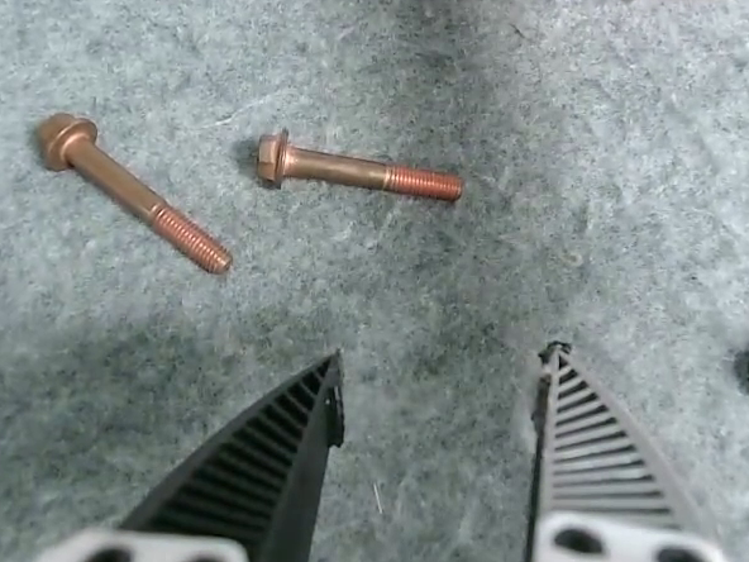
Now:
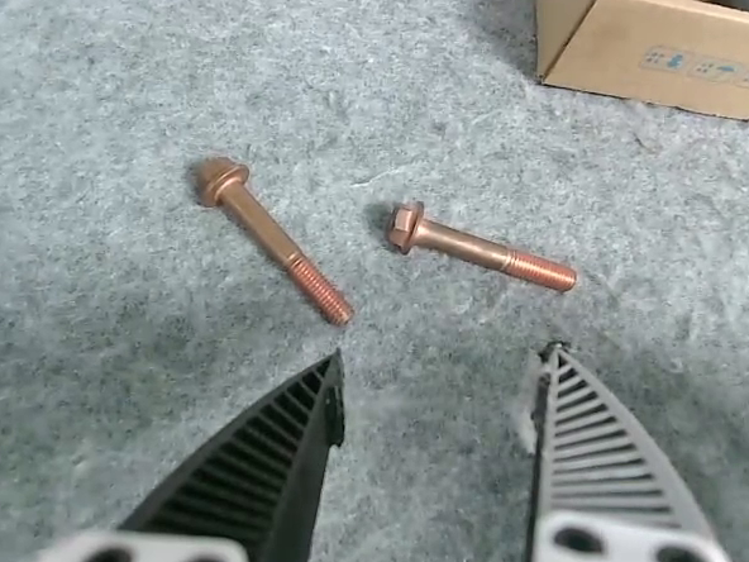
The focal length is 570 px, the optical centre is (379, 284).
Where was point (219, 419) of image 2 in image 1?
[105, 390]
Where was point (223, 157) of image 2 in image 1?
[63, 114]
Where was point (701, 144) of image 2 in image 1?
[584, 26]
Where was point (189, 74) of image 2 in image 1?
[17, 29]
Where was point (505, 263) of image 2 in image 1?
[386, 181]
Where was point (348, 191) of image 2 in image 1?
[211, 131]
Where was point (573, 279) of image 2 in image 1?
[461, 187]
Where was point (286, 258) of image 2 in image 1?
[148, 212]
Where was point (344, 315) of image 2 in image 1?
[221, 261]
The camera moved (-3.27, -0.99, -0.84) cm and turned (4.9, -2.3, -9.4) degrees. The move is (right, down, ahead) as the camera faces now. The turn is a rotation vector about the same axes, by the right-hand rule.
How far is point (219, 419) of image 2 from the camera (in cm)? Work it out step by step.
In image 1: (105, 390)
Lens distortion: small
Without the rotation = (105, 390) rotated by (-4.9, 2.3, 9.4) degrees = (111, 394)
Parallax in x = 111 - 219 = -108 px
Pixels from centre = 111 - 379 = -268 px
Depth = (focal length × move right - pixels from centre × move ahead) / parallax = (570 × (-3.27) - (-268) × (-0.84)) / (-108) = (-1863.9 - 225.12) / (-108) = -2089.02 / (-108) = 19.3 cm
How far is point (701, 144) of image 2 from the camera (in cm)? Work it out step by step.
In image 1: (584, 26)
Lens distortion: small
Without the rotation = (584, 26) rotated by (-4.9, 2.3, 9.4) degrees = (638, 116)
Parallax in x = 638 - 701 = -63 px
Pixels from centre = 638 - 379 = 259 px
Depth = (focal length × move right - pixels from centre × move ahead) / parallax = (570 × (-3.27) - 259 × (-0.84)) / (-63) = (-1863.9 - (-217.56)) / (-63) = -1646.34 / (-63) = 26.1 cm
